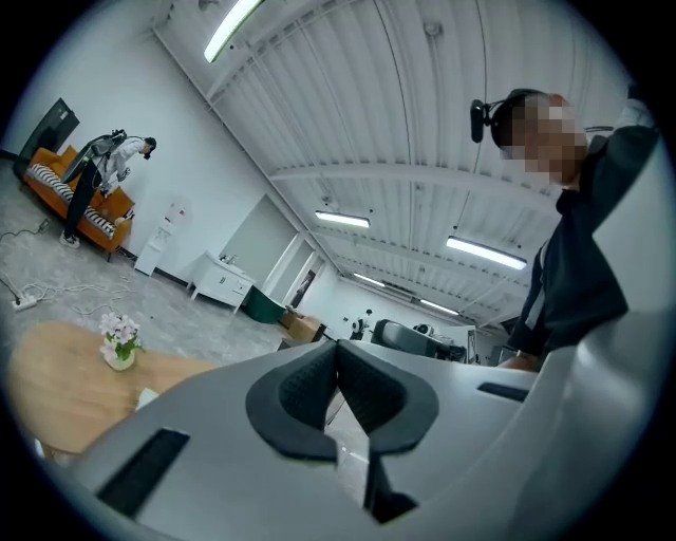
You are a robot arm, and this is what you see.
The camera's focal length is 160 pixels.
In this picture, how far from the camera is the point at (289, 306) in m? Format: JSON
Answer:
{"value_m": 4.52}
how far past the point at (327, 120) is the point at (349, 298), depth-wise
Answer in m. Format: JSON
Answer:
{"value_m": 3.65}
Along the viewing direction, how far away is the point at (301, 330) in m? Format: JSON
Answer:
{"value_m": 3.85}
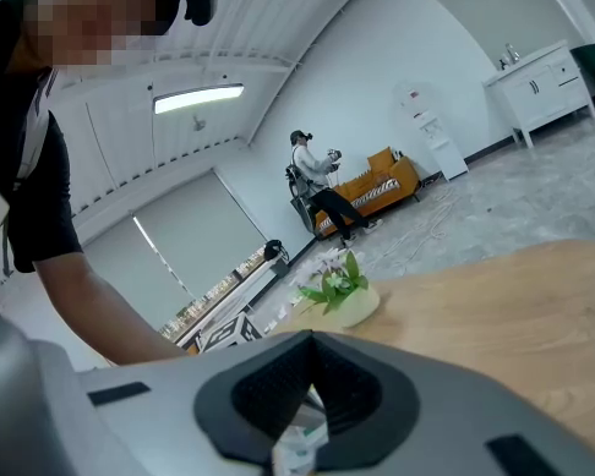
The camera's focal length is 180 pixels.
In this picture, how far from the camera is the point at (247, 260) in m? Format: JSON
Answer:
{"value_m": 3.55}
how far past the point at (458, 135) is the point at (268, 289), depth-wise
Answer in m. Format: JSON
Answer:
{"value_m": 1.74}
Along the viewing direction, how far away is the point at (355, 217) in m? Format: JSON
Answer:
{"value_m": 2.34}
